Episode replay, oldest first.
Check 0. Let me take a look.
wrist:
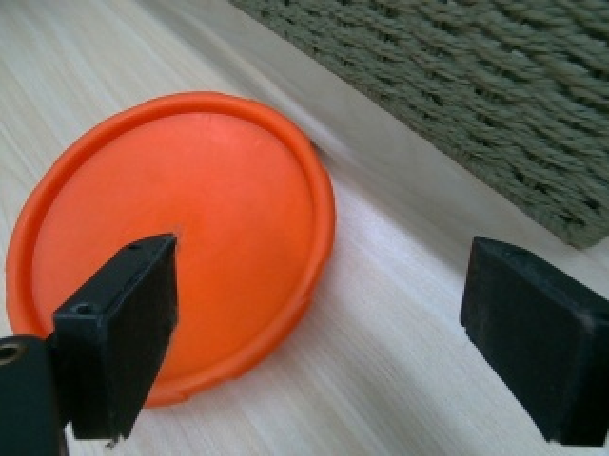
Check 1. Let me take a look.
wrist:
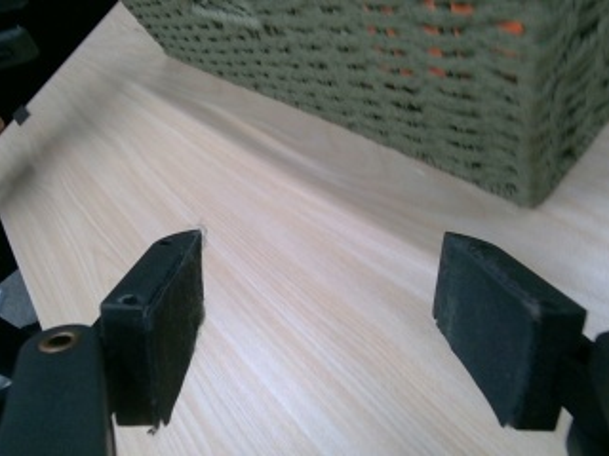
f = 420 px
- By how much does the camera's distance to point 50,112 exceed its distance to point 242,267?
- 10.0 inches
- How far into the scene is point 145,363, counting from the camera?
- 2.7 inches
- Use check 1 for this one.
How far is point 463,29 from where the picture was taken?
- 5.2 inches
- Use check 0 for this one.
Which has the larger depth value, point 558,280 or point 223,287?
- Point 223,287
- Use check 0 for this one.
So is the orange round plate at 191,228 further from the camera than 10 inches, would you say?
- No
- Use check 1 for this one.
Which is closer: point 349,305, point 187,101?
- Point 349,305
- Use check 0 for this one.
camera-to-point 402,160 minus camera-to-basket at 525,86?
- 2.3 inches
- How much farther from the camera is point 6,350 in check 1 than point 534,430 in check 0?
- 14.1 inches
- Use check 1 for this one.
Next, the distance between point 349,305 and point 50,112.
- 19.3 inches
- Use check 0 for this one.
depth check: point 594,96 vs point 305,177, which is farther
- Point 305,177
